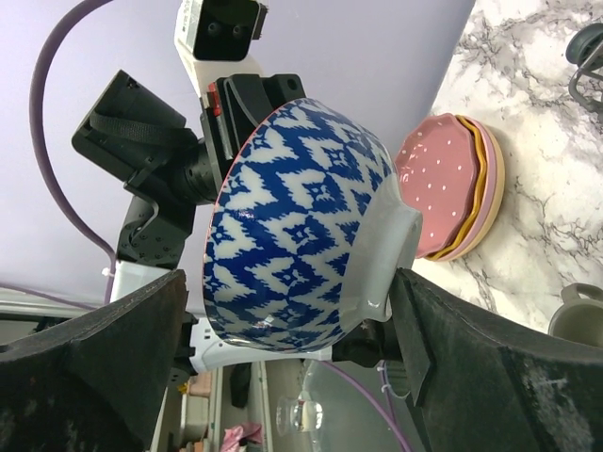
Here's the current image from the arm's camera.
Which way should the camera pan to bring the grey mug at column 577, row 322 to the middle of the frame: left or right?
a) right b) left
a
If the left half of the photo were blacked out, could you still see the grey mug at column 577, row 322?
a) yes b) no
a
